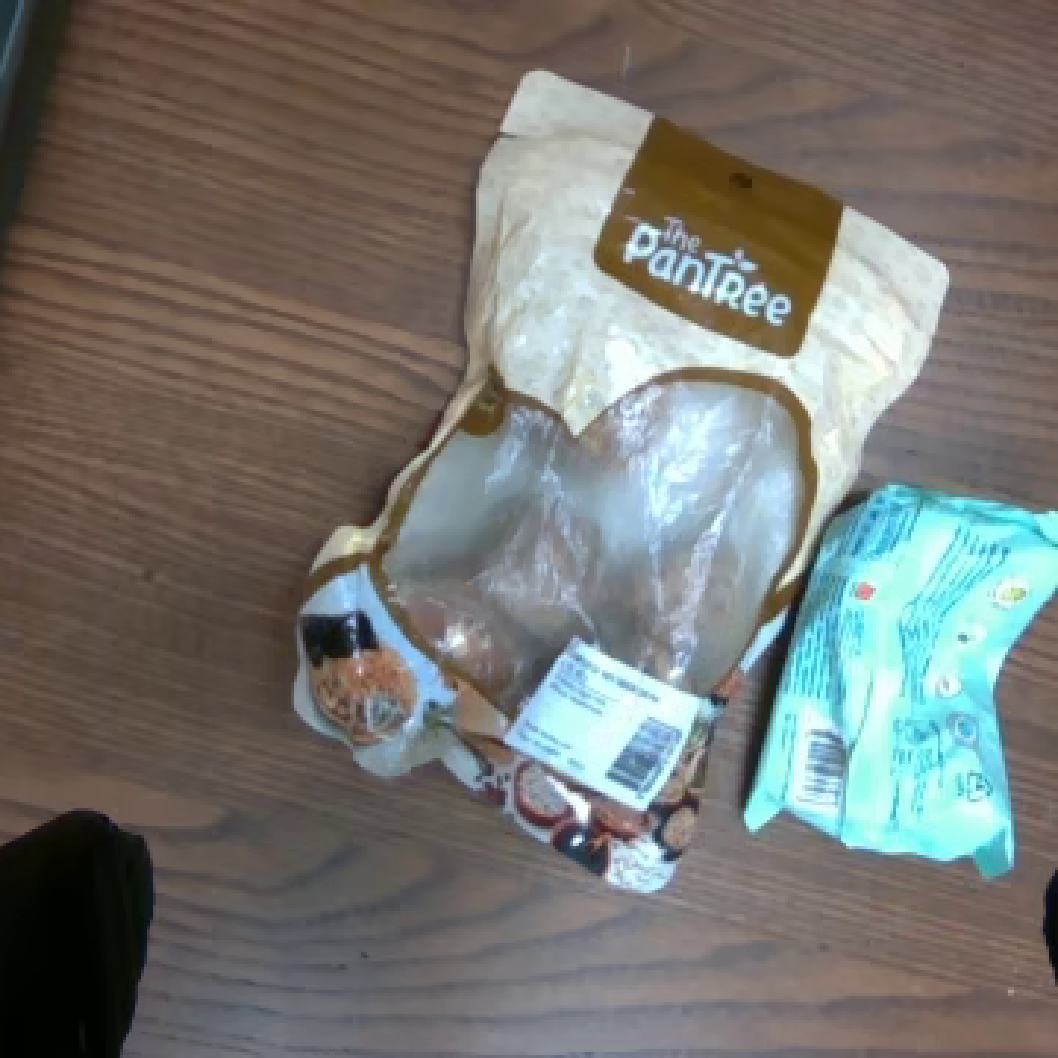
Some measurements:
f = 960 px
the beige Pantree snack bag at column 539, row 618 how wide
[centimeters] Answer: 12 centimeters.
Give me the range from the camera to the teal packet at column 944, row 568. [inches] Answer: 11 inches.
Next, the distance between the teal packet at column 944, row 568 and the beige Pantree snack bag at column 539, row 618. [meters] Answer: 0.12 meters.
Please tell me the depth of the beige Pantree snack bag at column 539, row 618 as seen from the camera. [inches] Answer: 11 inches.
